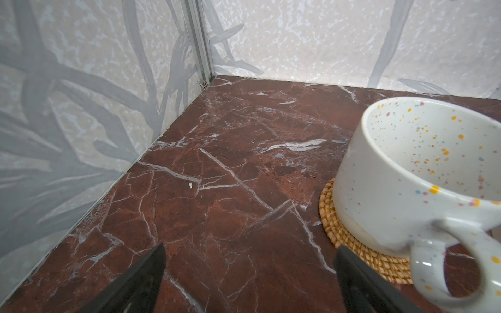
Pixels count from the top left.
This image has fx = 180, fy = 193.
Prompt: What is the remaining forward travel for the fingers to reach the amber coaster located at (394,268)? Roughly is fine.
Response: 3 centimeters

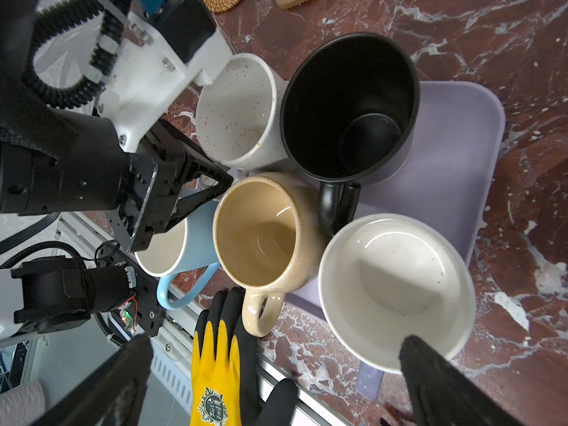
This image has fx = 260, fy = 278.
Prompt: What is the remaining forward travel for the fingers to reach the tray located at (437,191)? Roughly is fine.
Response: 14 centimeters

